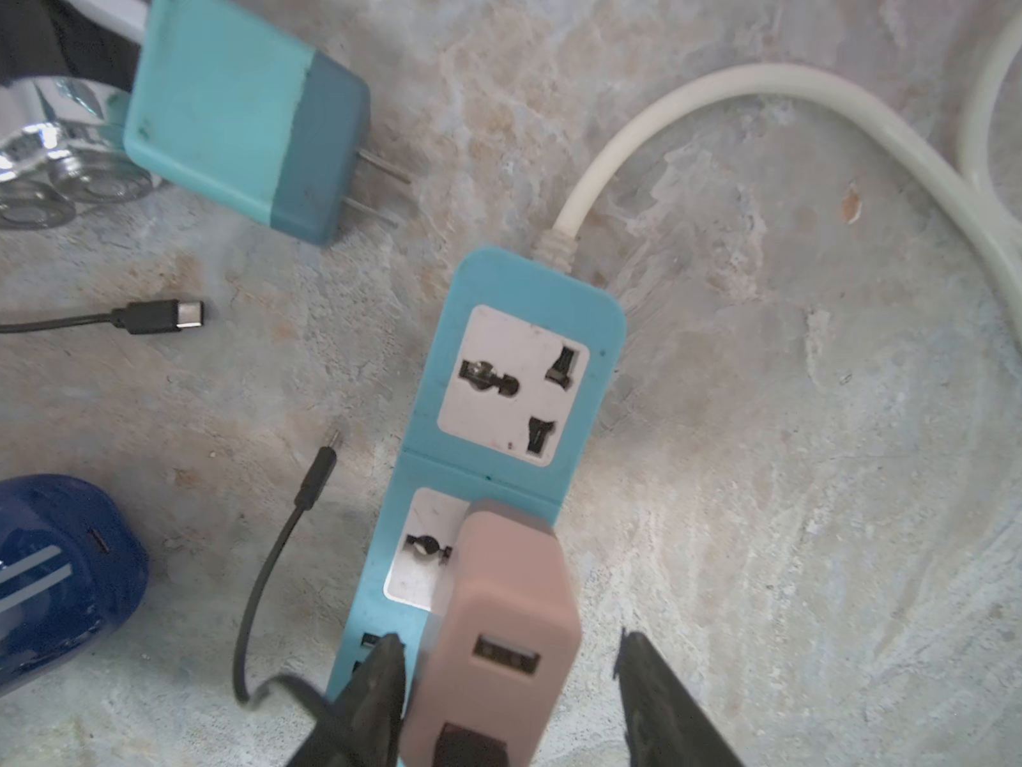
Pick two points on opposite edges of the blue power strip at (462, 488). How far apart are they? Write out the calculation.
Actual size ~ 4.8 cm
Edges: (395, 467), (555, 519)
Size in pixels = sqrt((555 - 395)**2 + (519 - 467)**2) = 168 px
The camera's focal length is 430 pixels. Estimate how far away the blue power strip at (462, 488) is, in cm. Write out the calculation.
Distance from the camera = focal length * actual size / size in pixels = 430 * 4.8 / 168 = 12.3 cm
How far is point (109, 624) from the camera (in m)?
0.136
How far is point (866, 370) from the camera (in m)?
0.156
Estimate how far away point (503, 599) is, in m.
0.080
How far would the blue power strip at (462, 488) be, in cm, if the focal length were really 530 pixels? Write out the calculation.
Distance from the camera = focal length * actual size / size in pixels = 530 * 4.8 / 168 = 15.1 cm
